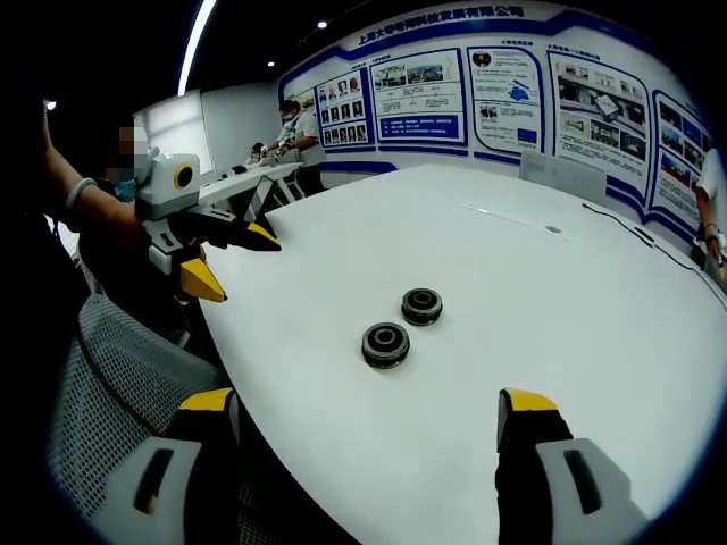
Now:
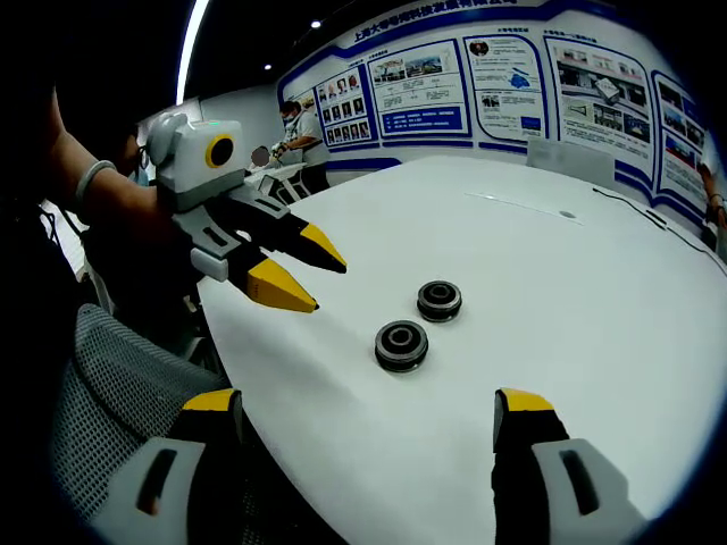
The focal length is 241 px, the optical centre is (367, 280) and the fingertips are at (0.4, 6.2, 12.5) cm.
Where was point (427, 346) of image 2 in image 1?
[409, 346]
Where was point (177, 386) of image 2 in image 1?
[179, 375]
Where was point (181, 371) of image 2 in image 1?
[182, 362]
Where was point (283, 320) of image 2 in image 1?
[272, 318]
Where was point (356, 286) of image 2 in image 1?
[343, 289]
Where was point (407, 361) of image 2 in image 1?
[389, 359]
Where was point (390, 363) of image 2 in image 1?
[374, 360]
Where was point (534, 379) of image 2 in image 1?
[523, 380]
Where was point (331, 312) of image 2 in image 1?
[318, 312]
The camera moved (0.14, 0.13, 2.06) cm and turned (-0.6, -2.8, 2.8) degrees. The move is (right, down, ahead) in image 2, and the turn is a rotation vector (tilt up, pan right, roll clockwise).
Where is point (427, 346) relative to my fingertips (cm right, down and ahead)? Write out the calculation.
In image 1: (409, 346)
Lens distortion: small
With the camera's turn undone = (409, 346) rotated by (0.6, 2.8, -2.8) degrees = (424, 342)
Disparity in y = 342 - 346 = -4 px, too small to triangulate
Estimated depth: about 18.6 cm
Right of the camera: about 4.9 cm
Down from the camera: about 5.4 cm
From the fingertips = (right, down, depth) - fingertips = (4.9, 5.4, 18.6) - (0.4, 6.2, 12.5) = (4.5, -0.8, 6.1) cm
Between the fingers? no
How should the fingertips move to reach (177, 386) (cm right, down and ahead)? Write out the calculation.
In image 1: (179, 375)
Lens distortion: too large to triangulate
Estimated depth: about 13.8 cm
Right of the camera: about -15.7 cm
Down from the camera: about 8.8 cm
From the fingertips = (right, down, depth) - fingertips = (-15.7, 8.8, 13.8) - (0.4, 6.2, 12.5) = (-16.1, 2.6, 1.3) cm
Between the fingers? no
